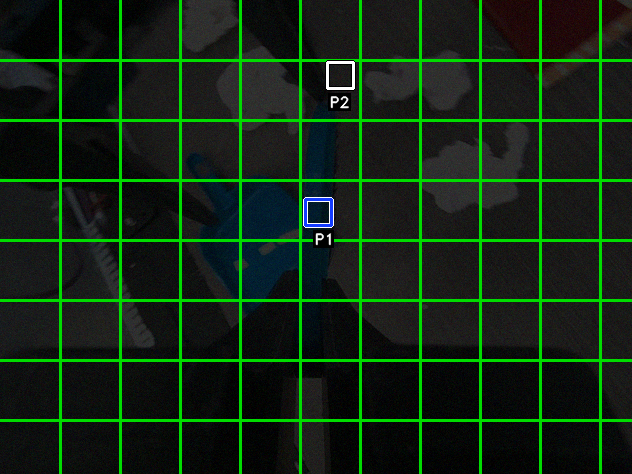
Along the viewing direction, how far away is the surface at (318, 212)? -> Roughly 0.158 metres.
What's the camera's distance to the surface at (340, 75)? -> Estimated at 0.389 metres.
